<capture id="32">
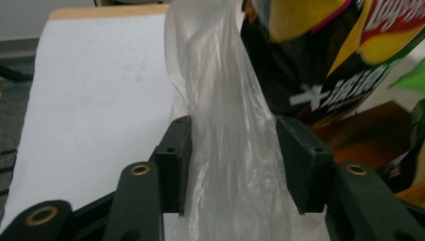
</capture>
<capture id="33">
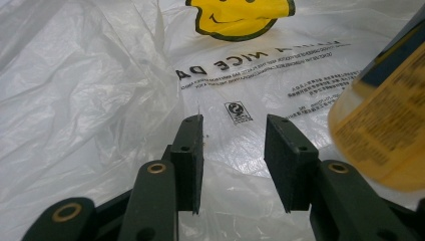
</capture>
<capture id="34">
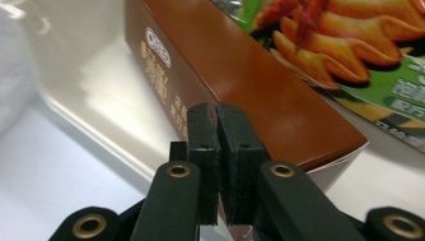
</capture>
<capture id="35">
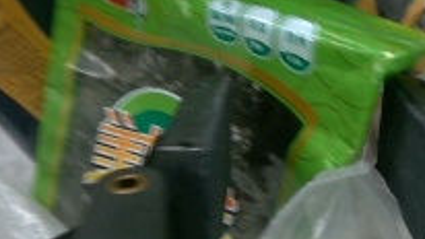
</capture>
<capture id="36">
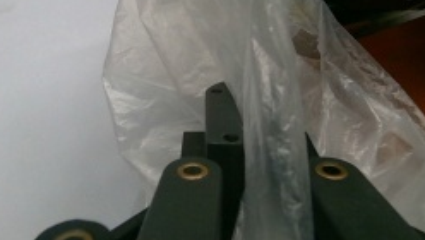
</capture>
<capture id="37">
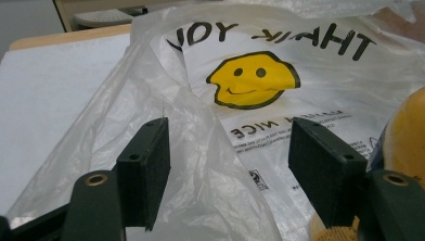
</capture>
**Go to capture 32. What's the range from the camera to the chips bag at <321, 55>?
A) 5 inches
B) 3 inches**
A

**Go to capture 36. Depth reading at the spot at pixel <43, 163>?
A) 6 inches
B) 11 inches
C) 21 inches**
A

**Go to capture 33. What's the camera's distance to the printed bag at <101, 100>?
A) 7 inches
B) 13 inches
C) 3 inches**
A

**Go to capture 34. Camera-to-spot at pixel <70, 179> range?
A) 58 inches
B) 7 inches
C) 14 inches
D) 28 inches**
B

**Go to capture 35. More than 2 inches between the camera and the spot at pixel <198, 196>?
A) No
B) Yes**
B

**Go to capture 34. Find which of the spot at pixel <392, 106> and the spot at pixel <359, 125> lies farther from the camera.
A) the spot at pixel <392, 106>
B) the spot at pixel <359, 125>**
B

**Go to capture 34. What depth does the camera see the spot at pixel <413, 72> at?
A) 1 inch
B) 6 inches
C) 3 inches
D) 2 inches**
B

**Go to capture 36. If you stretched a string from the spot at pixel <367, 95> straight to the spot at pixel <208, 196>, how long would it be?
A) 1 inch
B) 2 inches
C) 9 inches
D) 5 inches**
D

